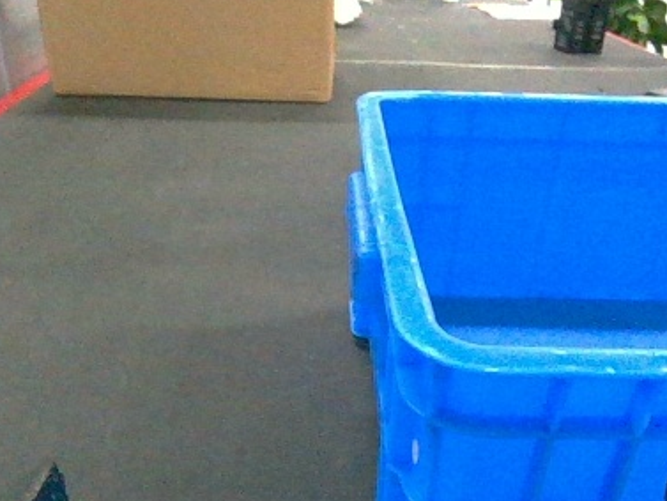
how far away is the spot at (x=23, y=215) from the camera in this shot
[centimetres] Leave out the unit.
76
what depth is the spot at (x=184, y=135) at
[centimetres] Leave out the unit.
102
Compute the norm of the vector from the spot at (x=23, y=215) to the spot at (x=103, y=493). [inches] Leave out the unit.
18
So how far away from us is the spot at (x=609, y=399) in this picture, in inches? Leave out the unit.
9
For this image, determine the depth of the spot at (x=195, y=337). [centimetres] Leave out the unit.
54
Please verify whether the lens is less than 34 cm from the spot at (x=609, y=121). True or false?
false
